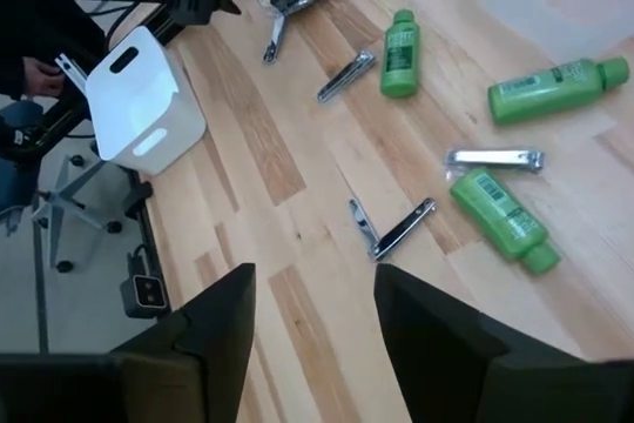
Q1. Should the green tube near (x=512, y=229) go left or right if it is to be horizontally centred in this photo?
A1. left

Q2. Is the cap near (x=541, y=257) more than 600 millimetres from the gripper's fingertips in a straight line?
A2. no

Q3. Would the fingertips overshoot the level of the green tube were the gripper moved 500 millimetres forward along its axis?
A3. yes

